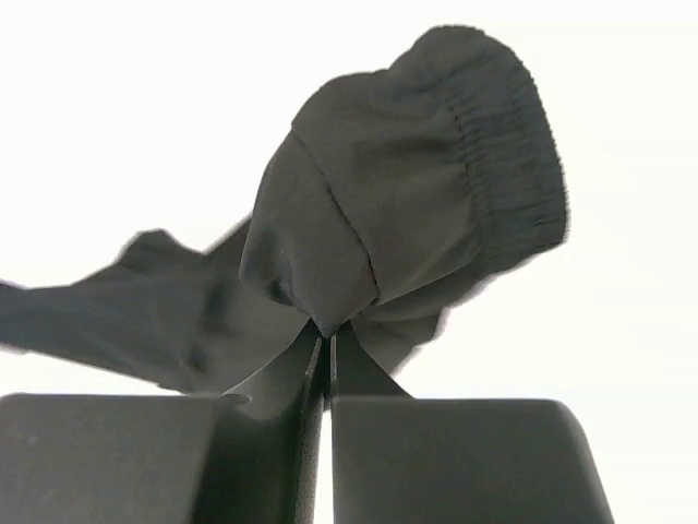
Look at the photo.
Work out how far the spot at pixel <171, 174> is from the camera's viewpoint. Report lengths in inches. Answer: About 18.4 inches.
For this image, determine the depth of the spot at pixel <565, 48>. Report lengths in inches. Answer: About 10.7 inches.
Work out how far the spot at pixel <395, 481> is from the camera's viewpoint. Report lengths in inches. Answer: About 1.2 inches.
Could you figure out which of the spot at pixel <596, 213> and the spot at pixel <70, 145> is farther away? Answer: The spot at pixel <70, 145>.
